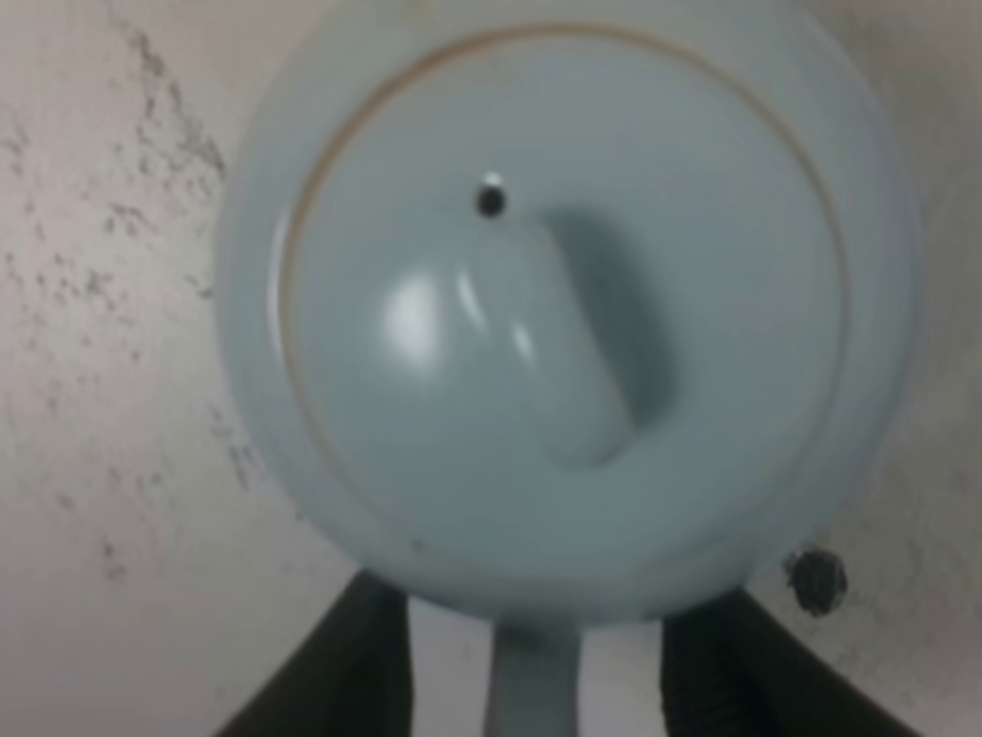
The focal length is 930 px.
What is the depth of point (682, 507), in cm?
8.0
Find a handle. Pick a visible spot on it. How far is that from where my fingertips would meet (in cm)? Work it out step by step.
Where the fingertips would meet: pixel (514, 604), depth ≈ 12.0 cm
Handle: pixel (537, 321), depth ≈ 7.3 cm
Forward = object depth - fingertip depth = 7.3 - 12.0 = -4.7 cm
Right of the fingertips ≈ 0.1 cm
Down from the fingertips ≈ -3.4 cm
Distance = √(forward² + right² + down²) = √((-4.7)² + 0.1² + (-3.4)²) = 5.8 cm
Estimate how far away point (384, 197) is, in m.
0.079
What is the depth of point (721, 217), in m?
0.078
